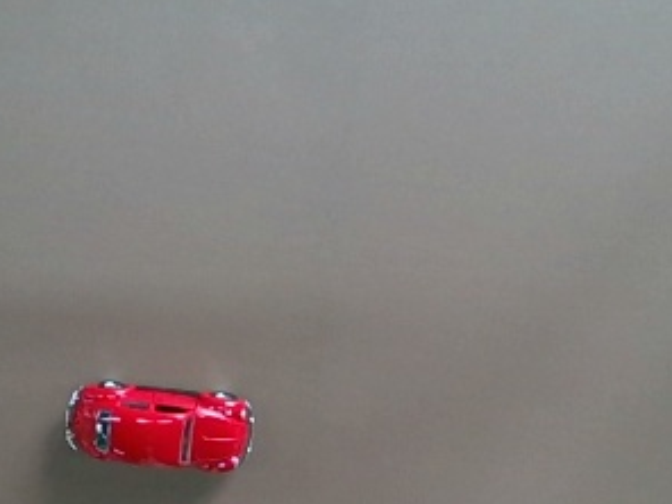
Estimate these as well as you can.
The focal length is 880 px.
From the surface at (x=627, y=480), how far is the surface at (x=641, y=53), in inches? 10.6 inches
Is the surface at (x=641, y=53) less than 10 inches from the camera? No
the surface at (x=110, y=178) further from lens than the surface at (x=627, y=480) No
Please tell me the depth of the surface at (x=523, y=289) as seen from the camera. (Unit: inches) 22.2 inches
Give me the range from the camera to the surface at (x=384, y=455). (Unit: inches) 22.1 inches
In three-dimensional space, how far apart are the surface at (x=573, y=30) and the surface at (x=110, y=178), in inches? 11.2 inches
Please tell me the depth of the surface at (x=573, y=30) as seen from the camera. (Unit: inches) 21.6 inches
